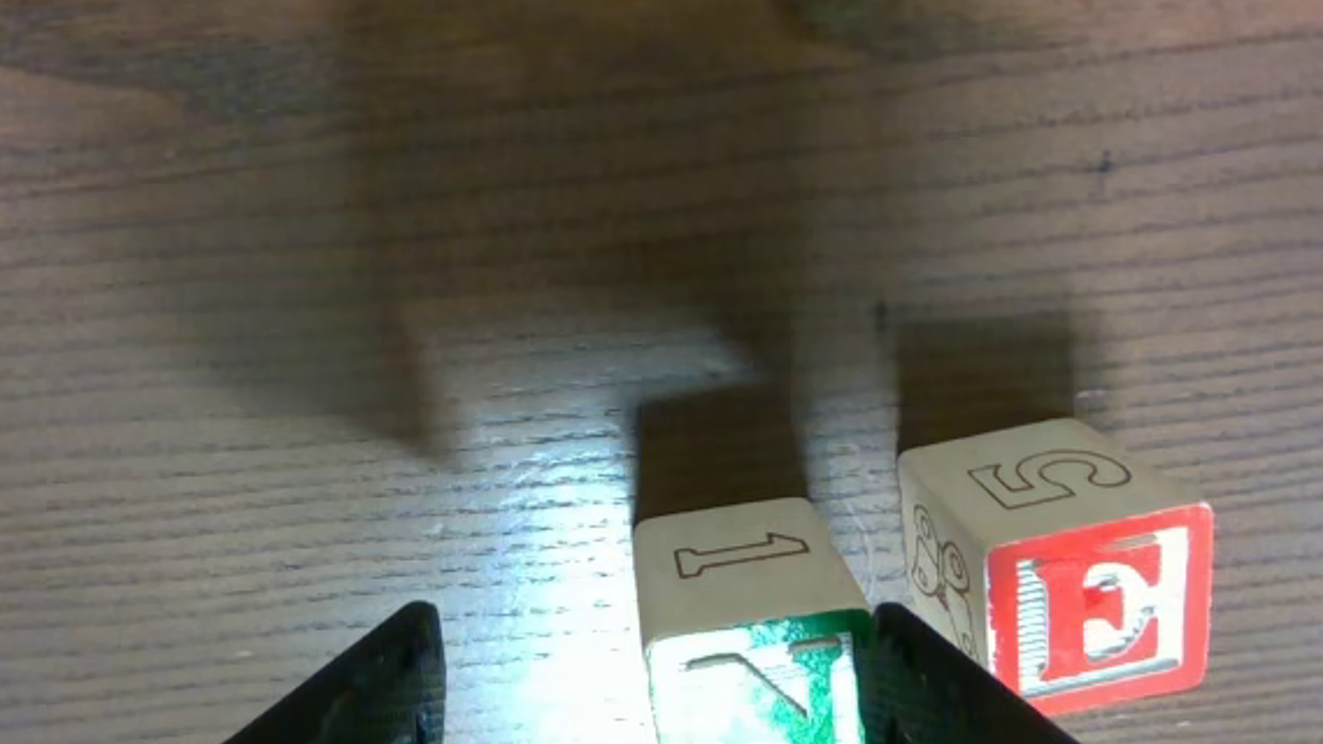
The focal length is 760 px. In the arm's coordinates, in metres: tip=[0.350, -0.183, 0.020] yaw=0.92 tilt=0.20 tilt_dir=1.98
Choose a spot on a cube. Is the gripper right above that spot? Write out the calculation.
Cube: pixel (1056, 538)
Going straight down, the gripper lands at: (637, 634)
Offset right in the picture ~ 0.053 m
Offset up in the picture ~ 0.014 m
Picture right, in the arm's axes = (cos(yaw), sin(yaw)) = (cos(0.92), sin(0.92)) = (0.606, 0.796)
Picture up, in the arm's axes = (-sin(yaw), cos(yaw)) = (-0.796, 0.606)
Move = offset right * picture right + offset up * picture up = 0.053 * (0.606, 0.796) + 0.014 * (-0.796, 0.606) = (0.021, 0.051) m
Goal = tip + move = (0.350, -0.183) + (0.021, 0.051) = (0.371, -0.132) m
Distance to move = sqrt(0.021**2 + 0.051**2) = 0.055 m
Lined up (within 0.02 m)? 0.055 >= 0.02, so no
